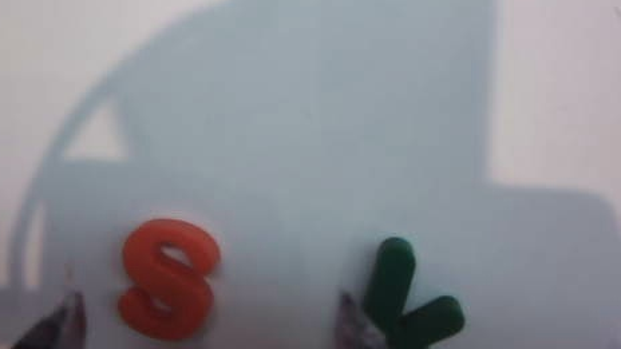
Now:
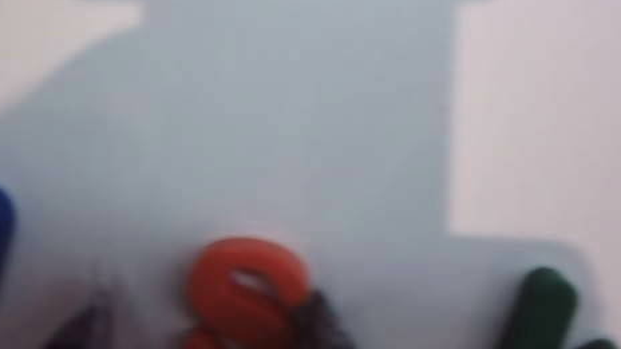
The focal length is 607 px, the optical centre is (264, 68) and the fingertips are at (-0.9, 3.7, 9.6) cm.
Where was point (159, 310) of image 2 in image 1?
[101, 275]
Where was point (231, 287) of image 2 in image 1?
[157, 257]
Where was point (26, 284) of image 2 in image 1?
out of view
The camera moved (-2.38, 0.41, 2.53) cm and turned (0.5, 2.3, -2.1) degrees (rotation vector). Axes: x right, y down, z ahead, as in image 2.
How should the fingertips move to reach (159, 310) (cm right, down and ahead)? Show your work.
Same point in image 1: (101, 275)
Lens distortion: small
Corrected for the turn = (101, 275) rotated by (-0.5, -2.3, 2.1) degrees = (66, 277)
Shift in x = 66 - 159 = -93 px
Pixels from centre = 66 - 264 = -198 px
Depth = (focal length · move right - pixels from centre · move ahead) / shift = (607 · (-2.38) - (-198) · 2.53) / (-93) = (-1444.66 - (-500.94)) / (-93) = -943.72 / (-93) = 10.1 cm
Right of the camera = (x - centre x) · depth / focal length = (159 - 264) · 10.1 / 607 = -1.7 cm
Down from the camera = (y - centre y) · depth / focal length = (310 - 68) · 10.1 / 607 = 4.0 cm
From the fingertips = (right, down, depth) - fingertips = (-1.7, 4.0, 10.1) - (-0.9, 3.7, 9.6) = (-0.8, 0.3, 0.5) cm
Is that point where the fingertips would close? yes
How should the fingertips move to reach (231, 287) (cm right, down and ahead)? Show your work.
Same point in image 1: (157, 257)
Lens distortion: small
Corrected for the turn = (157, 257) rotated by (-0.5, -2.3, 2.1) degrees = (124, 260)
Shift in x = 124 - 231 = -107 px
Pixels from centre = 124 - 264 = -140 px
Depth = (focal length · move right - pixels from centre · move ahead) / shift = (607 · (-2.38) - (-140) · 2.53) / (-107) = (-1444.66 - (-354.2)) / (-107) = -1090.46 / (-107) = 10.2 cm
Right of the camera = (x - centre x) · depth / focal length = (231 - 264) · 10.2 / 607 = -0.6 cm
Down from the camera = (y - centre y) · depth / focal length = (287 - 68) · 10.2 / 607 = 3.7 cm
From the fingertips = (right, down, depth) - fingertips = (-0.6, 3.7, 10.2) - (-0.9, 3.7, 9.6) = (0.3, 0.0, 0.6) cm
Is that point where the fingertips would close? maybe
